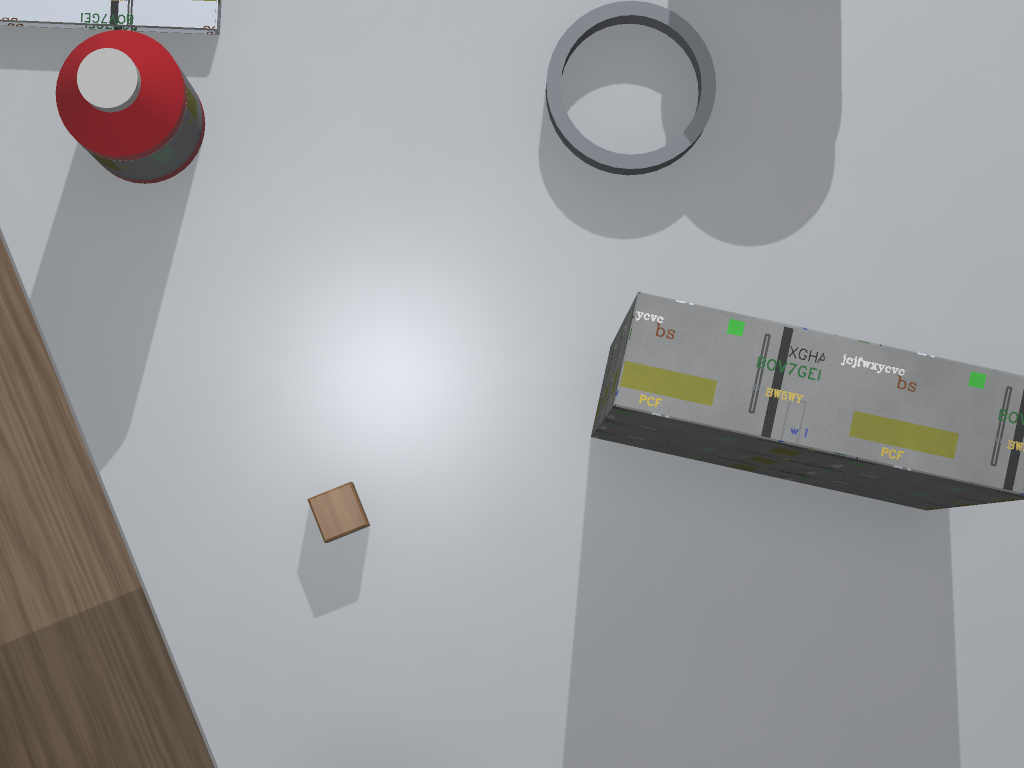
<question>Between the cube at (x=338, y=512) and the box at (x=812, y=407), which is at greater depth?
(a) the cube
(b) the box</question>
<answer>a</answer>
<question>Measured from the camera, is the spot at pixel (x=931, y=442) farther than the spot at pixel (x=526, y=45)?
(a) Yes
(b) No</question>
<answer>b</answer>
<question>the depth at the bottle at (x=130, y=106)?
(a) 1.36 metres
(b) 0.86 metres
(c) 0.55 metres
(d) 2.13 metres</question>
<answer>a</answer>
<question>How far off is the spot at pixel (x=79, y=439) from whoever took this picture?
(a) 1.26 metres
(b) 2.39 metres
(c) 0.66 metres
(d) 0.35 metres</question>
<answer>b</answer>
<question>Quick check: how far is the spot at pixel (x=166, y=456) from the box at (x=812, y=407)?
(a) 0.14 metres
(b) 0.30 metres
(c) 0.21 metres
(d) 0.44 metres</question>
<answer>d</answer>
<question>Checking: how far is the spot at pixel (x=171, y=326) from my camera right now?
(a) 2.38 metres
(b) 1.48 metres</question>
<answer>b</answer>
<question>In this picture, how far from the camera is the spot at pixel (x=166, y=456)?
(a) 1.47 metres
(b) 2.57 metres
(c) 4.51 metres</question>
<answer>a</answer>
<question>depth of the spot at pixel (x=196, y=407)
(a) 2.12 metres
(b) 4.38 metres
(c) 1.47 metres
(d) 3.05 metres</question>
<answer>c</answer>
